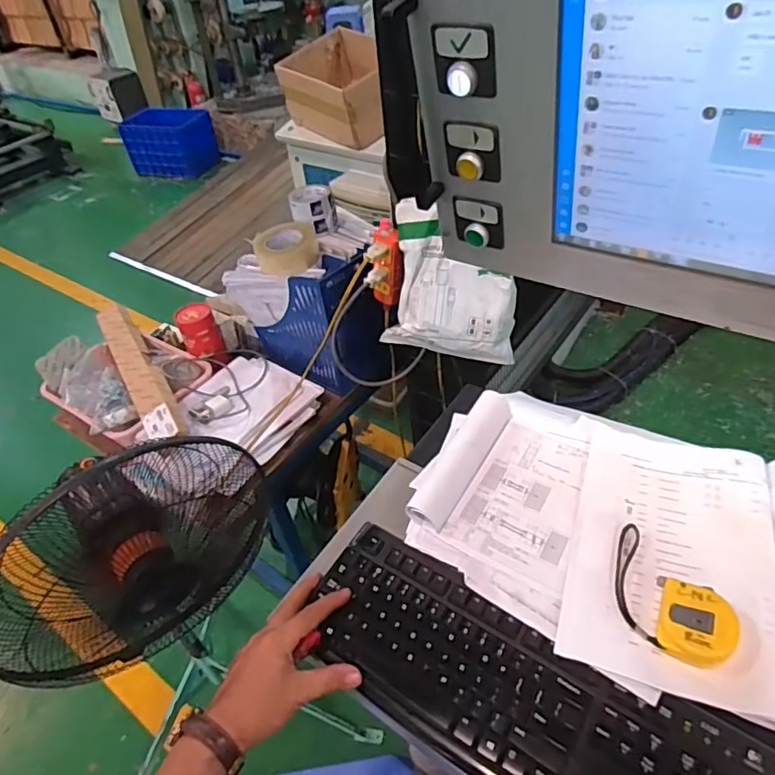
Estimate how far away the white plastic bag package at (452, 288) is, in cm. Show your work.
Endpoints: (435, 206), (435, 352)
Actual size: about 24.6 cm
Size in the image = 352 - 206 = 146 px
Focal length: about 560 px
Distance from the camera = focal length * actual size / size in the image = 560 * 24.6 / 146 = 94.4 cm
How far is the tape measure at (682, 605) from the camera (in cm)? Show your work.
Endpoints: (616, 549), (736, 649)
Actual size: about 15.4 cm
Size in the image = sqrt((736 - 616)^2 + (649 - 549)^2) = 156 px
Distance from the camera = focal length * actual size / size in the image = 560 * 15.4 / 156 = 55.3 cm
